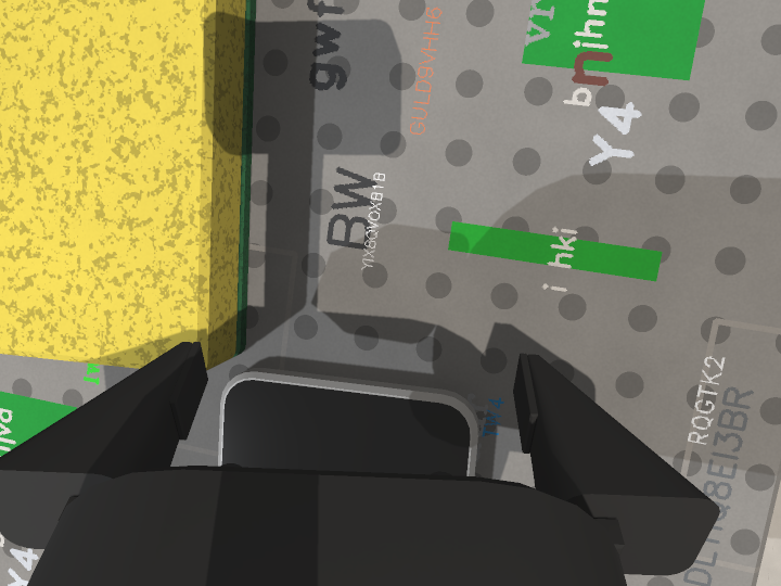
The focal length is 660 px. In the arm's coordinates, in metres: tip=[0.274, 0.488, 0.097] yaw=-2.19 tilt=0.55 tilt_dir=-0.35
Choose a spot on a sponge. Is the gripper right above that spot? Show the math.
Sponge: at (125, 178)
Where the gripper would land: (381, 345)
Gap right in the picture ≈ -0.060 m
Gap up in the picture ≈ 0.043 m
Picture right, in the arm's axes = (cos(yaw), sin(yaw)) = (cos(-2.19), sin(-2.19)) = (-0.580, -0.814)
Picture up, in the arm's axes = (-sin(yaw), cos(yaw)) = (0.814, -0.580)
Move = gap right * picture right + gap up * picture up = -0.060 * (-0.580, -0.814) + 0.043 * (0.814, -0.580) = (0.070, 0.024) m
Target = tip + move = (0.274, 0.488) + (0.070, 0.024) = (0.344, 0.512) m
Length of the move = sqrt(0.070^2 + 0.024^2) = 0.074 m
Lined up (within 0.02 m)? 0.074 >= 0.02, so no
